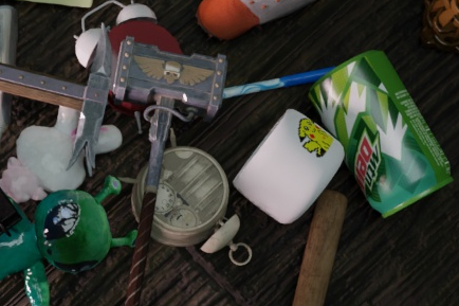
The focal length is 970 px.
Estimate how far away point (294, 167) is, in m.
0.878
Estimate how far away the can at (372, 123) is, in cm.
92.4
